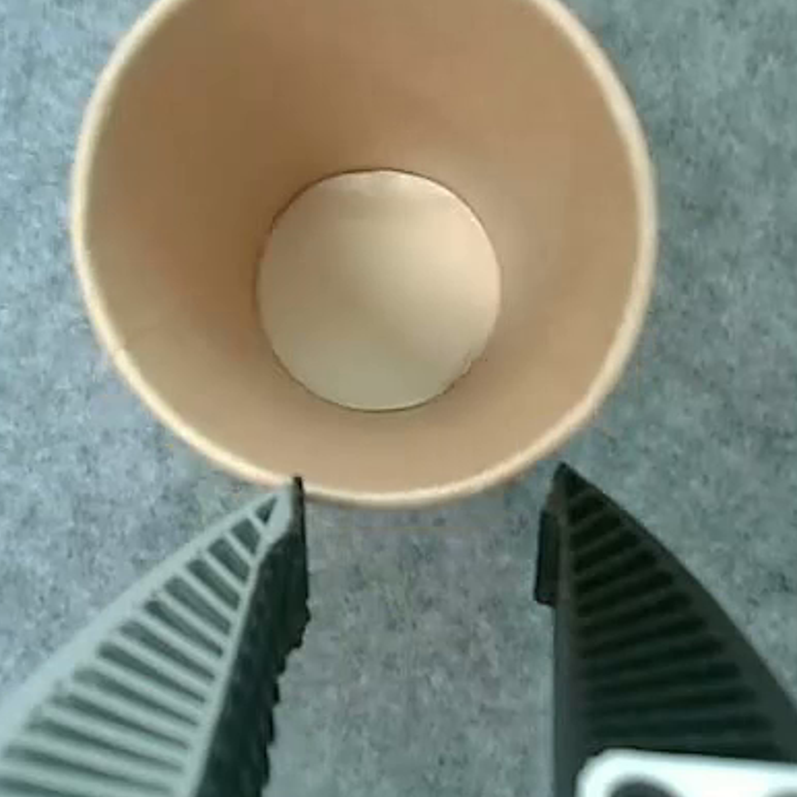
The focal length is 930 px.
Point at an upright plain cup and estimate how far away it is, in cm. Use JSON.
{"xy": [366, 209], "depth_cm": 19.2}
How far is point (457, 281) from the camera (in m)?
0.193
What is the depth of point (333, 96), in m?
0.161
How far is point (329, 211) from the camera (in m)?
0.191
